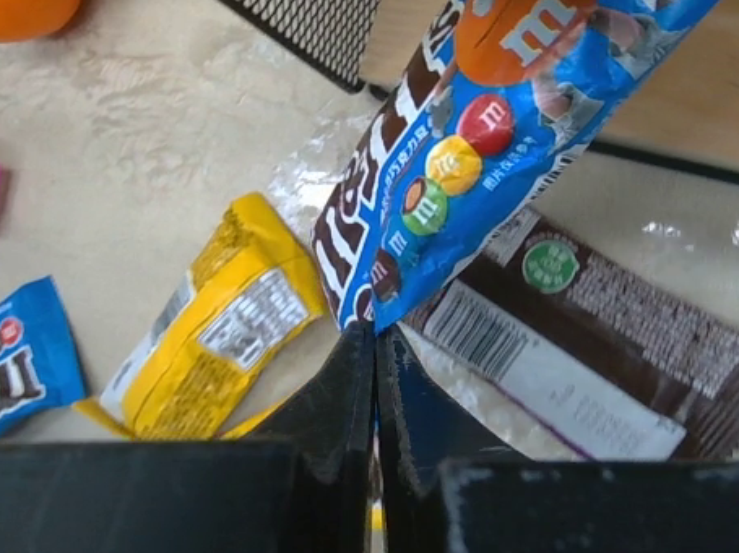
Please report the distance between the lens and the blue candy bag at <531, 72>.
4.0 inches.
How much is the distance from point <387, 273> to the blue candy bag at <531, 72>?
1.9 inches.
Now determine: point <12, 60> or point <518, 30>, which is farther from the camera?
Point <12, 60>.
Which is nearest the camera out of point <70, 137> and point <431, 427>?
Point <431, 427>.
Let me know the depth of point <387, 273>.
5.1 inches.
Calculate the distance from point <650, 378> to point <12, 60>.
13.3 inches.
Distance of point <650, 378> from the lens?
7.4 inches.
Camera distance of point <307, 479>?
1.6 inches.
